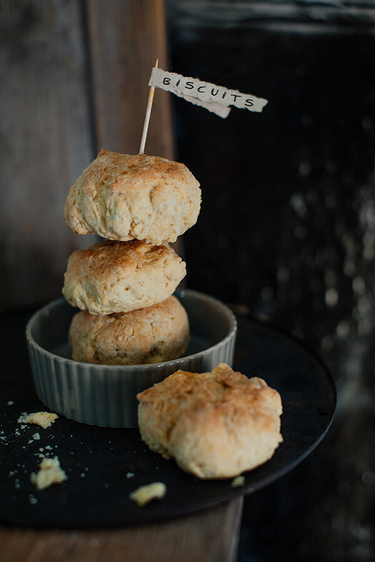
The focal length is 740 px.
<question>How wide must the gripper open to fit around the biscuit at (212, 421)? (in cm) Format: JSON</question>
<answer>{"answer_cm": 6.2}</answer>
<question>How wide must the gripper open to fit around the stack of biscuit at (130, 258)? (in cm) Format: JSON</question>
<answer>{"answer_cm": 5.7}</answer>
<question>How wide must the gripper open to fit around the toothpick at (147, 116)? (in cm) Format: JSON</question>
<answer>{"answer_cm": 0.2}</answer>
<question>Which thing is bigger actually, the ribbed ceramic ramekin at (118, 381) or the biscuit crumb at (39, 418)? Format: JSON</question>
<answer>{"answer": "ribbed ceramic ramekin"}</answer>
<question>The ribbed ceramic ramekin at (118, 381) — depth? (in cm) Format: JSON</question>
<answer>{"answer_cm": 36.0}</answer>
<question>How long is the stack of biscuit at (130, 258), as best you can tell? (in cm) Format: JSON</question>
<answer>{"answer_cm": 10.3}</answer>
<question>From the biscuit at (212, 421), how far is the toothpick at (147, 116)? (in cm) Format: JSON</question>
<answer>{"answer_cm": 15.7}</answer>
